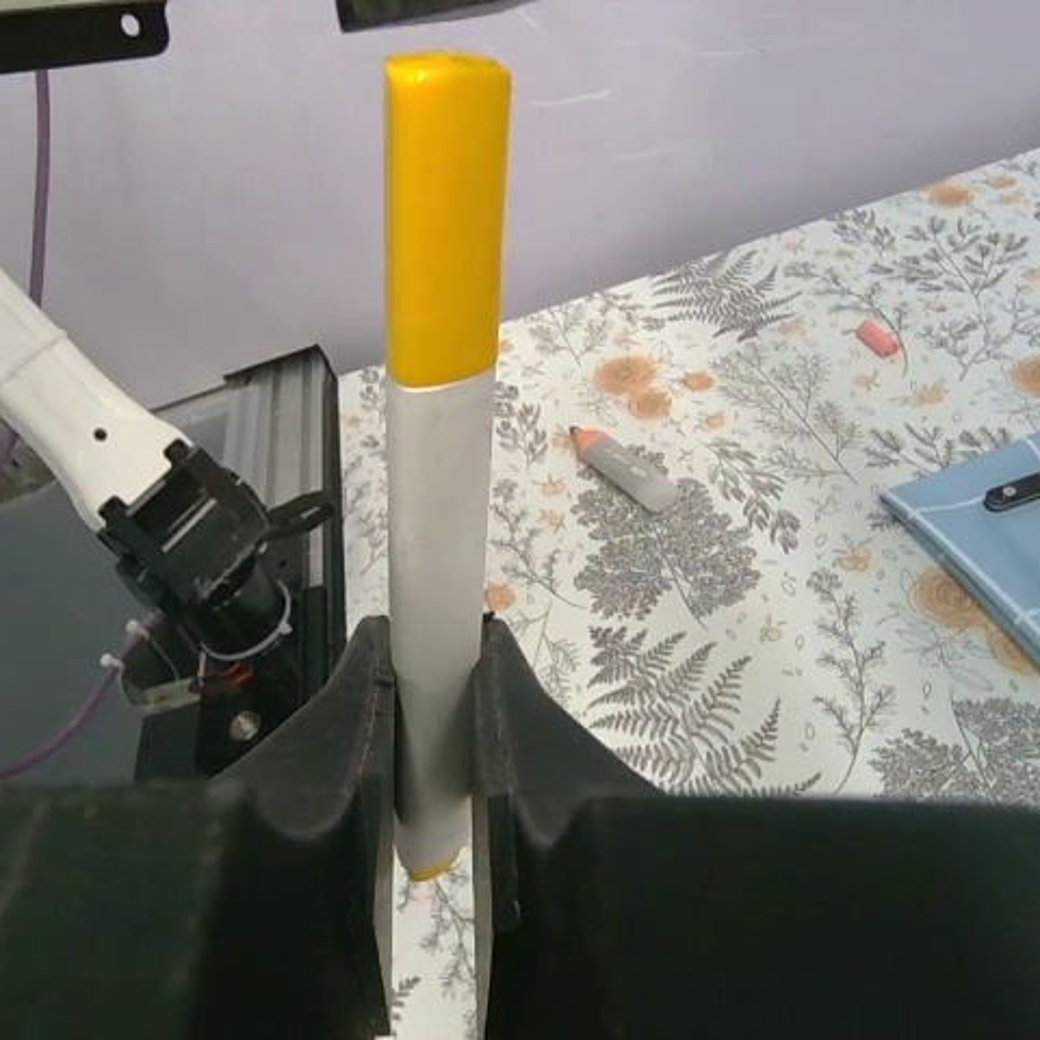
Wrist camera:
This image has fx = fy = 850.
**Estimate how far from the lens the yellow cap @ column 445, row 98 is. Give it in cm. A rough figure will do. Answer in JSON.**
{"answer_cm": 8}

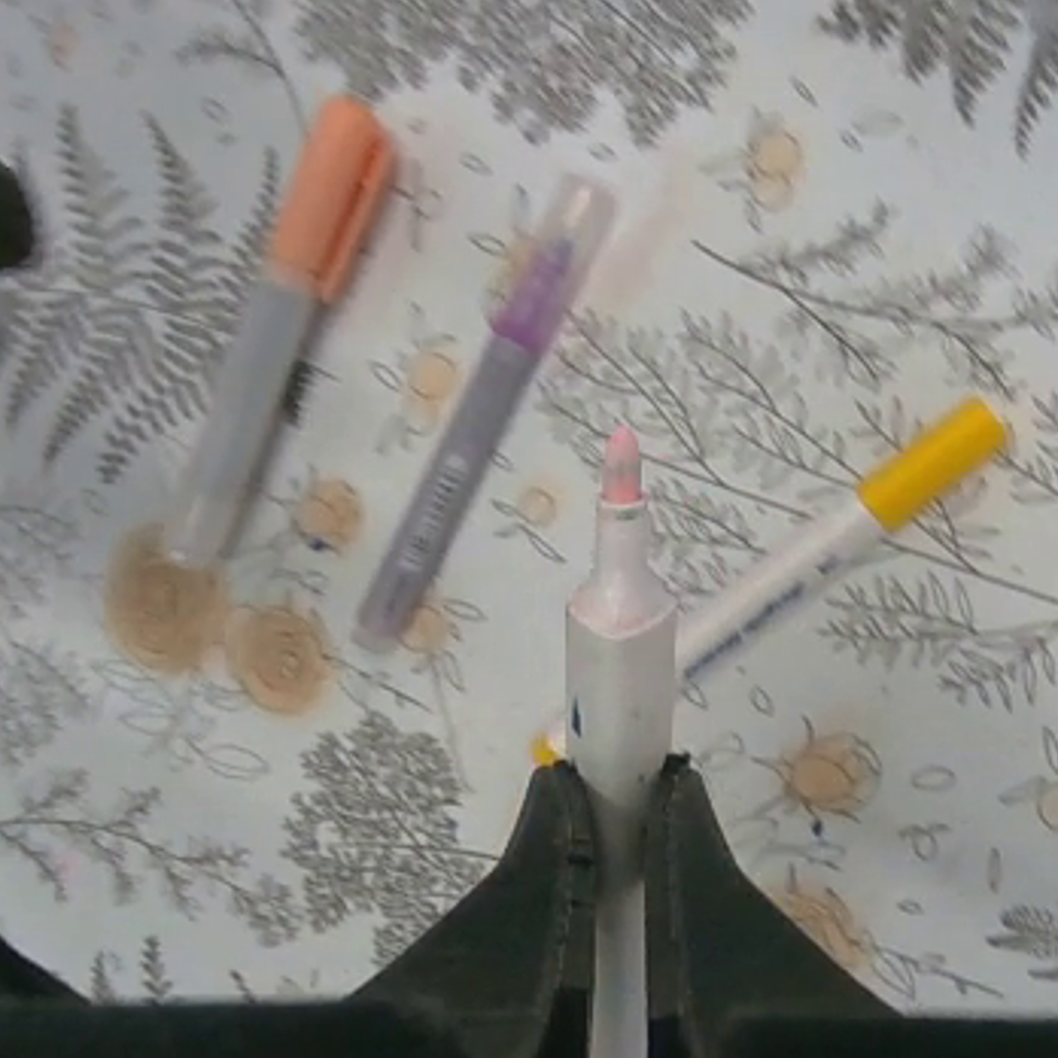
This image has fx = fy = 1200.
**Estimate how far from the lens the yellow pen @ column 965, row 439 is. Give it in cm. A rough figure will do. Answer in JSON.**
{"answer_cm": 23}

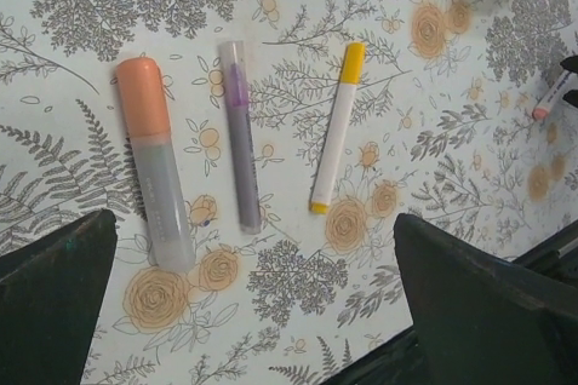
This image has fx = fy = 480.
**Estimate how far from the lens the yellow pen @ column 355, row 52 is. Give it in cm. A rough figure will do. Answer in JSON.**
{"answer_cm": 33}

